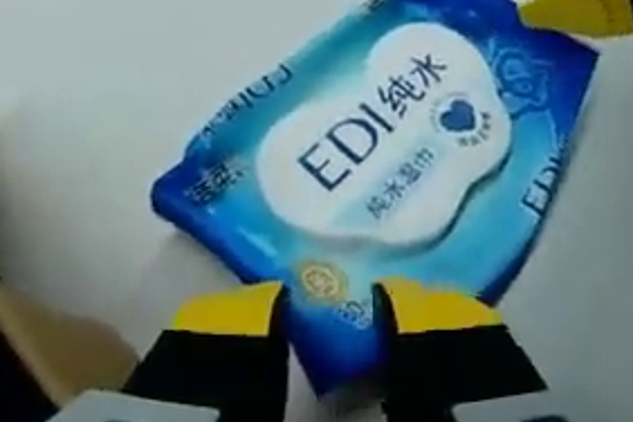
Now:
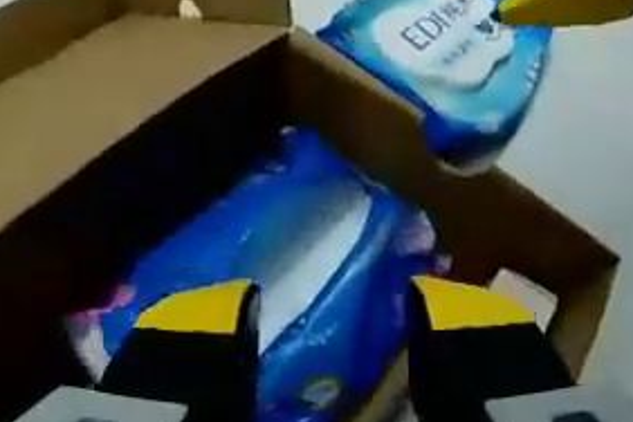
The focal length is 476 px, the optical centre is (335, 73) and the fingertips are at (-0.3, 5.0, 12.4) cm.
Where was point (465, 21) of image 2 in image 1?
[424, 110]
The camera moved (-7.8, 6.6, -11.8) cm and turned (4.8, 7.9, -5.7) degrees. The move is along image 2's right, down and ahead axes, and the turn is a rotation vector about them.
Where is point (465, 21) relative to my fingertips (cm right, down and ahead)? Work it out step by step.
Match in image 1: (424, 110)
Lens distortion: small
Without the rotation = (424, 110) rotated by (-4.8, -7.9, 5.7) degrees = (352, 155)
Shift in y = 155 - 21 = 134 px
Pixels from centre = 155 - 73 = 82 px
Depth = (focal length · move down - pixels from centre · move ahead) / shift = (476 · 6.6 - 82 · (-11.8)) / 134 = (3141.6 - (-967.6)) / 134 = 4109.2 / 134 = 30.7 cm
Right of the camera ≈ 8.6 cm
Down from the camera ≈ -3.5 cm
Offset = (right, down, depth) - fingertips = (8.6, -3.5, 30.7) - (-0.3, 5.0, 12.4) = (8.9, -8.5, 18.3) cm
Between the fingers? no
